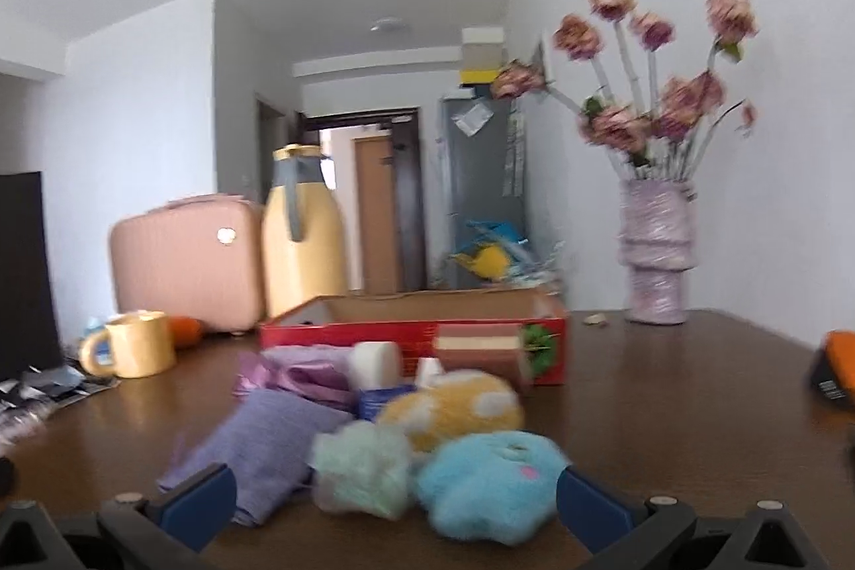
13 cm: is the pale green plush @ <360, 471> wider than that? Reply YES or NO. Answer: NO.
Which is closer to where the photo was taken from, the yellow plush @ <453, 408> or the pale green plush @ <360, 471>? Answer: pale green plush
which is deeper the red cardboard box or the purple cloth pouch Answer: red cardboard box
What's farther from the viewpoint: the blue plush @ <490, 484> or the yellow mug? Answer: yellow mug
